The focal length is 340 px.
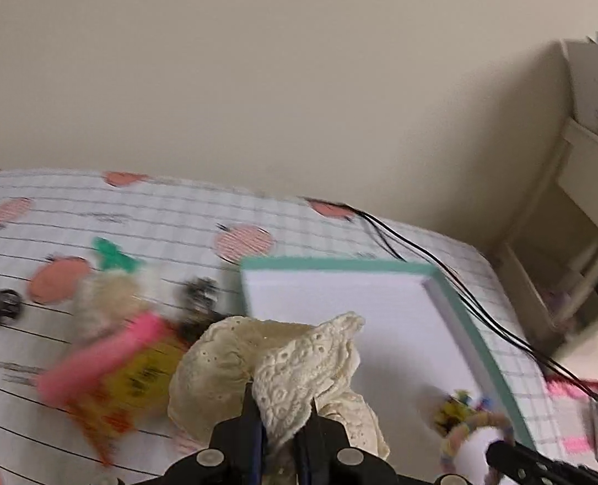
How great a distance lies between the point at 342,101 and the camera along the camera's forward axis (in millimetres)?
444

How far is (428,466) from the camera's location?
207 mm

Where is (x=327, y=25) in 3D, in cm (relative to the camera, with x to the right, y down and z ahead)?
(4.2, -29.1, 38.1)

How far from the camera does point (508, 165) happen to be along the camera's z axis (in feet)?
1.601

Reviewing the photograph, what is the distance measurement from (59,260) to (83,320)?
0.114m

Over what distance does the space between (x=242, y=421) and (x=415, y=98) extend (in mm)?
477

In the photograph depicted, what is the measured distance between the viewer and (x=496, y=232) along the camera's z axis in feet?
1.839

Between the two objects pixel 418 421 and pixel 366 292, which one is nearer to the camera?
pixel 418 421

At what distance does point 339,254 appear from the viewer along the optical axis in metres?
0.395

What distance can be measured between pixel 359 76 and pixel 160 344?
41.1 centimetres

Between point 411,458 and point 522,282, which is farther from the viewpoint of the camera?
point 522,282

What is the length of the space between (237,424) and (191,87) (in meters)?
0.452

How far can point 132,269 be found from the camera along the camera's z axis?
0.850 feet

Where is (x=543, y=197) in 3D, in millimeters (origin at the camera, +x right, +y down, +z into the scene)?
(435, -102, 489)

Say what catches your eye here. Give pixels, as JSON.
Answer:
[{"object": "cream lace cloth", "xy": [275, 369]}]

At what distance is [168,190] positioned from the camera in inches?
16.59

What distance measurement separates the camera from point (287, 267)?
321 mm

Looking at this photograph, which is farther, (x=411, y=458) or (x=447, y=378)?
(x=447, y=378)
